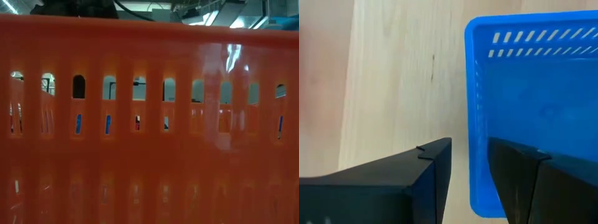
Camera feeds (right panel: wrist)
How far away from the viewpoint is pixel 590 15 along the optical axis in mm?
117

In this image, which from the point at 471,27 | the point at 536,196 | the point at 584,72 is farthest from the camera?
the point at 584,72

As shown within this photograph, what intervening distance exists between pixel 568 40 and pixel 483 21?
0.233 ft

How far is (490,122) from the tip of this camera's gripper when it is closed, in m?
0.077

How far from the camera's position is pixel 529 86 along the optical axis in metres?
0.180

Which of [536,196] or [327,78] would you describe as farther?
[327,78]

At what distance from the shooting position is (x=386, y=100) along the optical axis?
7.41 inches

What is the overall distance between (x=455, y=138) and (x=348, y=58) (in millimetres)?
126

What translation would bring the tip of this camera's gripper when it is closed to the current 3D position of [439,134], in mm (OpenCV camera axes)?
(-20, 1, 77)

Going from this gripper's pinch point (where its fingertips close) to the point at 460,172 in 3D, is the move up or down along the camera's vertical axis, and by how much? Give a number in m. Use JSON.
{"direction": "down", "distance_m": 0.036}

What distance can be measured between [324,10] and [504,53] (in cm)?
17.3

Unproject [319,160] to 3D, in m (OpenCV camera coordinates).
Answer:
(-0.123, 0.046, 0.190)

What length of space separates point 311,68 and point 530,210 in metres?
0.214

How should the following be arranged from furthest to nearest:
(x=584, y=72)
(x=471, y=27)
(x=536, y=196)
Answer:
(x=584, y=72) > (x=471, y=27) > (x=536, y=196)

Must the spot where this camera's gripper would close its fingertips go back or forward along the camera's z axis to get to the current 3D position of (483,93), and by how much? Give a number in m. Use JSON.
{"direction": "forward", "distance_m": 0.071}

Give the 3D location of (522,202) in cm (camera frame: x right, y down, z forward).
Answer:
(2.5, 3.0, 6.6)

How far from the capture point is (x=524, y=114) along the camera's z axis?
0.590ft

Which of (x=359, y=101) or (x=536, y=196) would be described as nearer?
(x=536, y=196)

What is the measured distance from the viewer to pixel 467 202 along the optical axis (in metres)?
0.186

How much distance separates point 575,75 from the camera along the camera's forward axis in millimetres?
178

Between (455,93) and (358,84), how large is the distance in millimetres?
92

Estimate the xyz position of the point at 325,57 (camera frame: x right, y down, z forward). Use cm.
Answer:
(-11.6, -5.1, 19.0)

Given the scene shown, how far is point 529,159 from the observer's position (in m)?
0.065

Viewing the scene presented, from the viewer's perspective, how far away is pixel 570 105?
178 millimetres

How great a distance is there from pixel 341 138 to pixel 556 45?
20.2 cm

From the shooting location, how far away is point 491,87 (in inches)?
7.13
